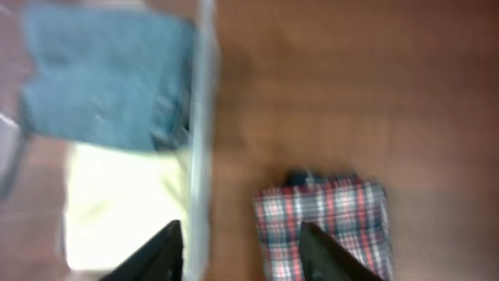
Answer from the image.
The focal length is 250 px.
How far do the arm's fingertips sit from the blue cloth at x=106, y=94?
The blue cloth at x=106, y=94 is 29.5 cm away.
